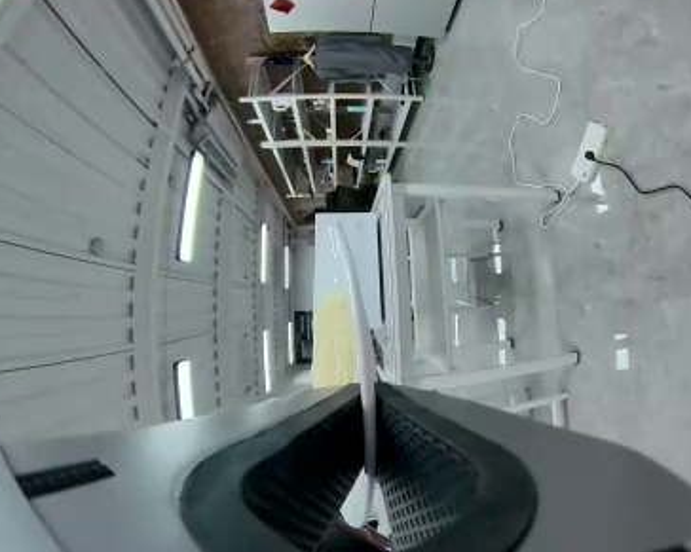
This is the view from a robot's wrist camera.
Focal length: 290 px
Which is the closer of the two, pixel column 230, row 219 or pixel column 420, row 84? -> Pixel column 420, row 84.
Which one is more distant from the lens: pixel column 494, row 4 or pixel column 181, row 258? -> Pixel column 181, row 258.
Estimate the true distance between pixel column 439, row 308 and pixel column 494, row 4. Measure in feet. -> Approximately 5.9 ft.
